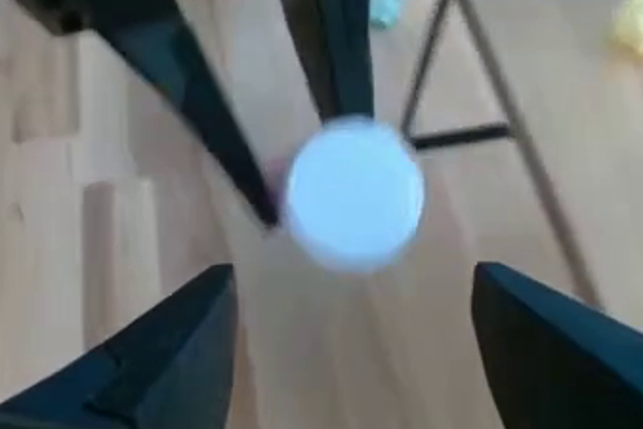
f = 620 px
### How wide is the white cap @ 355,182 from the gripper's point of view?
2.5 centimeters or so.

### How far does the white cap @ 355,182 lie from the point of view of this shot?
10.1 centimeters.

